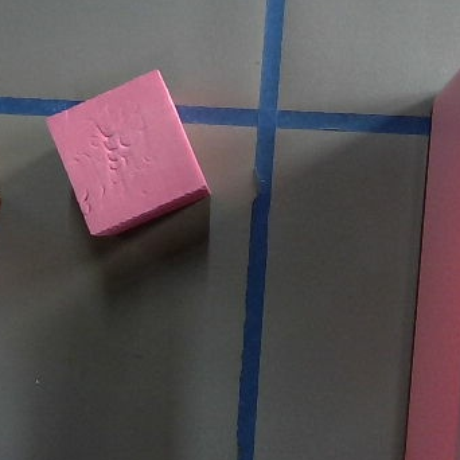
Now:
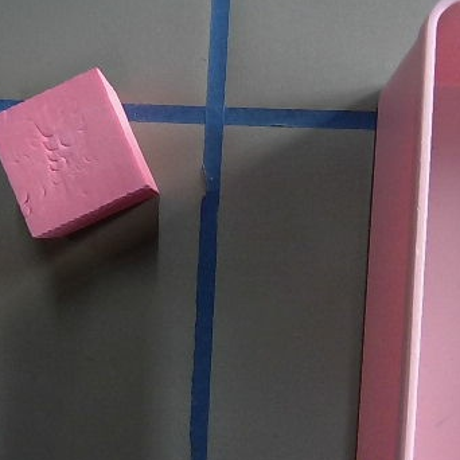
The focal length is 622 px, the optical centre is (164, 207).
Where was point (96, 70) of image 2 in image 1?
[156, 72]
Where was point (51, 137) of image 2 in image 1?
[111, 137]
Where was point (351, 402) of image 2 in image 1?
[400, 407]
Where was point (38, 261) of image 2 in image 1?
[90, 259]
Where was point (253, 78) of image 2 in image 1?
[306, 82]
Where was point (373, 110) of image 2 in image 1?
[427, 116]
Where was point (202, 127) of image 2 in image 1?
[255, 129]
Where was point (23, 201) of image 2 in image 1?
[82, 199]
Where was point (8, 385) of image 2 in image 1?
[58, 380]
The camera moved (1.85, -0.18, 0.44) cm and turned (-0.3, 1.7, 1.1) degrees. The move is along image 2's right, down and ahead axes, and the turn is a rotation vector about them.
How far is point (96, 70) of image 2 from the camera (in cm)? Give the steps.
In image 1: (156, 72)
Lens distortion: small
Without the rotation = (156, 72) rotated by (0.3, -1.7, -1.1) degrees = (135, 69)
Disparity in x = 135 - 96 = 39 px
Pixels from centre = 135 - 164 = -29 px
Depth = (focal length · move right - pixels from centre · move ahead) / disparity = (622 · 1.85 - (-29) · 0.44) / 39 = (1150.7 - (-12.76)) / 39 = 1163.46 / 39 = 29.8 cm
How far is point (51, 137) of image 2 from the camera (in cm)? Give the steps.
In image 1: (111, 137)
Lens distortion: small
Without the rotation = (111, 137) rotated by (0.3, -1.7, -1.1) degrees = (91, 135)
Disparity in x = 91 - 51 = 40 px
Pixels from centre = 91 - 164 = -73 px
Depth = (focal length · move right - pixels from centre · move ahead) / disparity = (622 · 1.85 - (-73) · 0.44) / 40 = (1150.7 - (-32.12)) / 40 = 1182.82 / 40 = 29.6 cm
